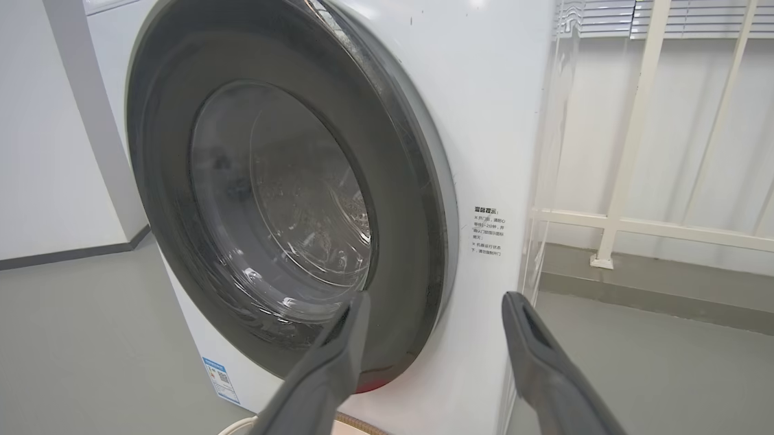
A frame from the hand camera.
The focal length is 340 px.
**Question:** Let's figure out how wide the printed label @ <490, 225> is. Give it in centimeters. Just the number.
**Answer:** 3.3

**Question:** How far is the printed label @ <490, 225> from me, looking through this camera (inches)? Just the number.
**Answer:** 12.3

